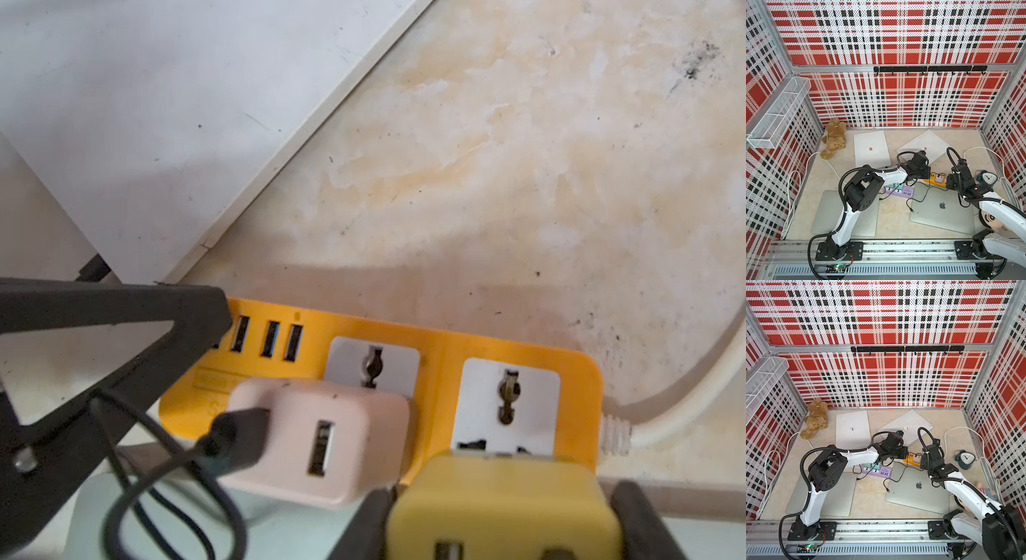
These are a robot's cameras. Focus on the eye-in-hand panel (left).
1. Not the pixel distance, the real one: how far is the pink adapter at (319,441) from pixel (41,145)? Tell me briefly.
About 23.2 cm apart.
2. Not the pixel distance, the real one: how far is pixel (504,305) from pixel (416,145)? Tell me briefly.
About 8.2 cm apart.
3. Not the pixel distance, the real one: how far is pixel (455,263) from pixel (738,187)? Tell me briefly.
About 12.3 cm apart.
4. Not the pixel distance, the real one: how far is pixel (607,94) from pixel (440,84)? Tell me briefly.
About 7.9 cm apart.
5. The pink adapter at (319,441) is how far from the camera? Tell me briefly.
Close to 13.3 cm.
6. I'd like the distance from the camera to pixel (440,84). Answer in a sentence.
The camera is 22.7 cm from pixel (440,84).
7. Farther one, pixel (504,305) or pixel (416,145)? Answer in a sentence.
I'd go with pixel (416,145).
